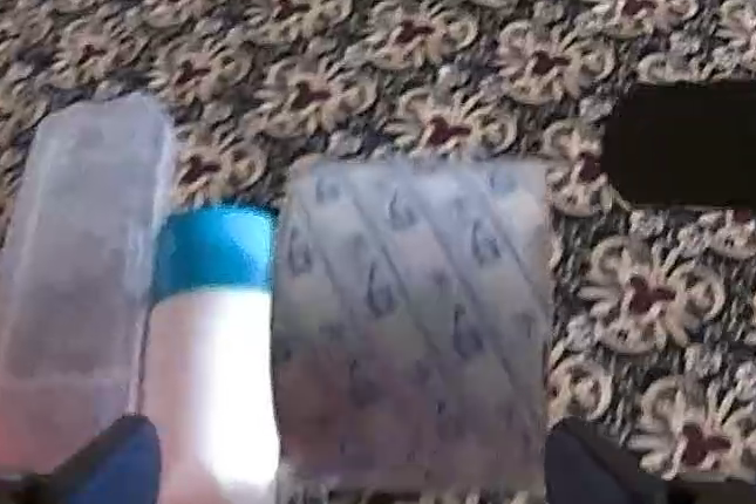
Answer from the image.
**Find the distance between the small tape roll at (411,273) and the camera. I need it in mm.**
179 mm

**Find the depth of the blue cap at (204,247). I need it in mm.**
261 mm

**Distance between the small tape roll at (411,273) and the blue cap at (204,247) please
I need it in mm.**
100 mm

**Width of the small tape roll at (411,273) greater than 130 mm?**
No

